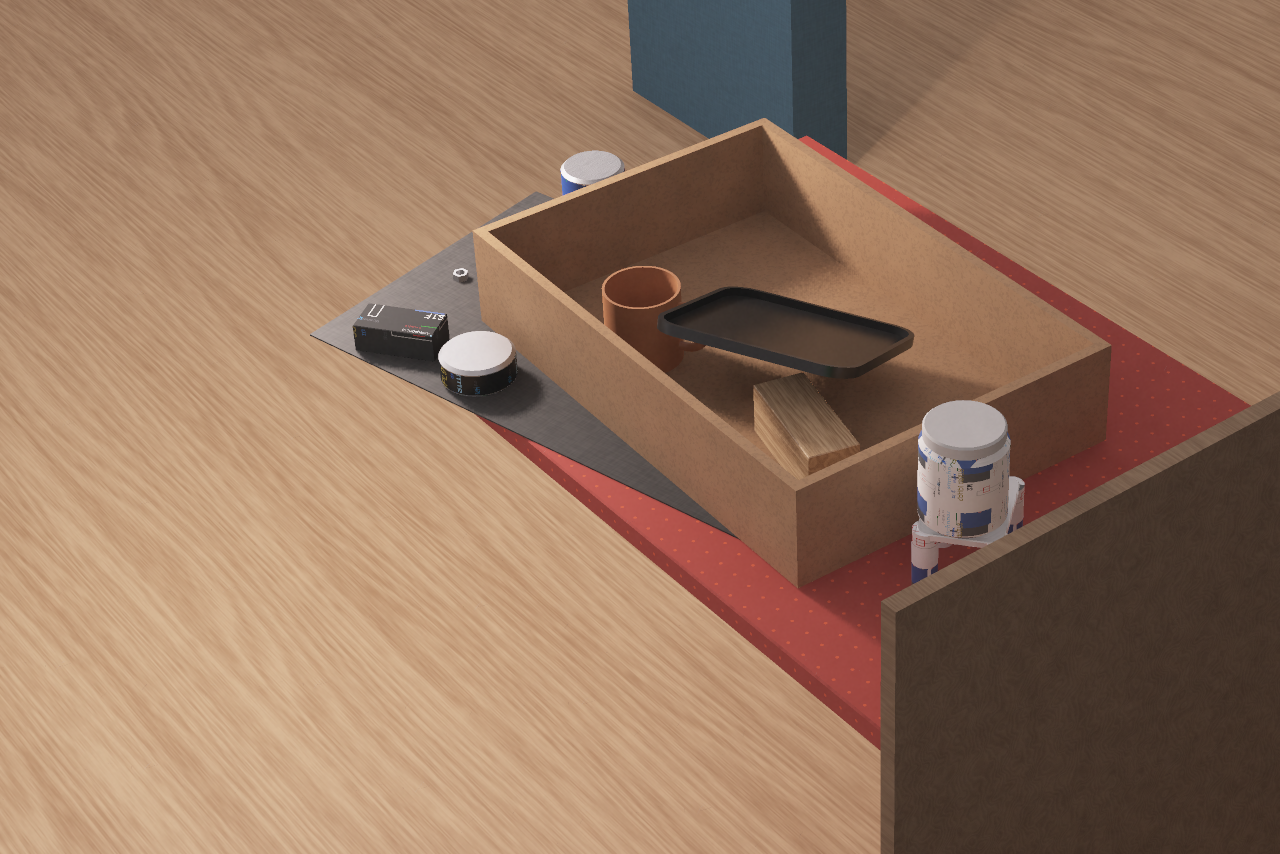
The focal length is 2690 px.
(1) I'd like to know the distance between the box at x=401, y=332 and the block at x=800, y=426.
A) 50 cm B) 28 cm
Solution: A
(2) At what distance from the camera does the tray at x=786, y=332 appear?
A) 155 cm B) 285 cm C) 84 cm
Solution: B
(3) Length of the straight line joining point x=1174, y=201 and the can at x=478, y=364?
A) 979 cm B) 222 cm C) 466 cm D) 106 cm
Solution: B
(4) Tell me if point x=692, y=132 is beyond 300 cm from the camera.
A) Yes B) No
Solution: A
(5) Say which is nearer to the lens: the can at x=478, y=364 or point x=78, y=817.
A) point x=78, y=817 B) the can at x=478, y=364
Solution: B
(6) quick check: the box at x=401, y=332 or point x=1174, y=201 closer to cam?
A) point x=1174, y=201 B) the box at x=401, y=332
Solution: B
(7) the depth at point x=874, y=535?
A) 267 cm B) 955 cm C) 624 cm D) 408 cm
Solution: A
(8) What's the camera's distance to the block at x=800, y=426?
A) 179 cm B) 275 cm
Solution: B
